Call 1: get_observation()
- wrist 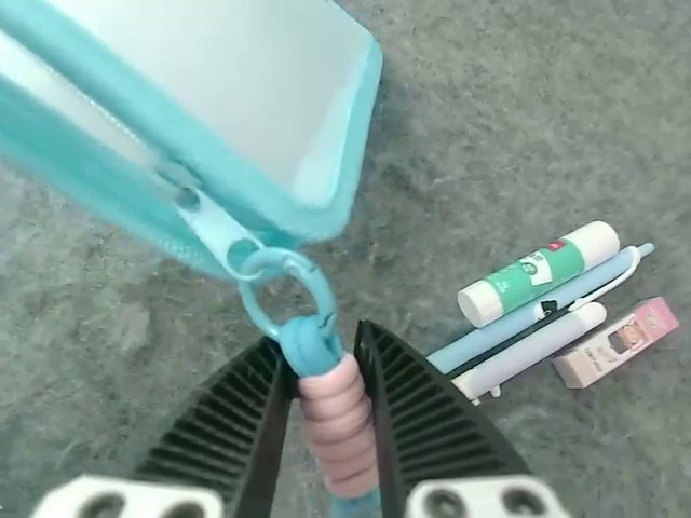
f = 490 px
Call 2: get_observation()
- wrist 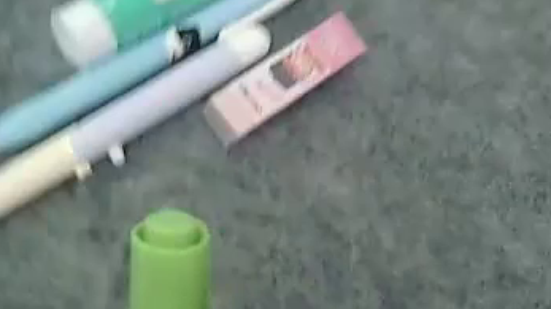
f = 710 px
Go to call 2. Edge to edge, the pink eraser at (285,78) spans 17mm.
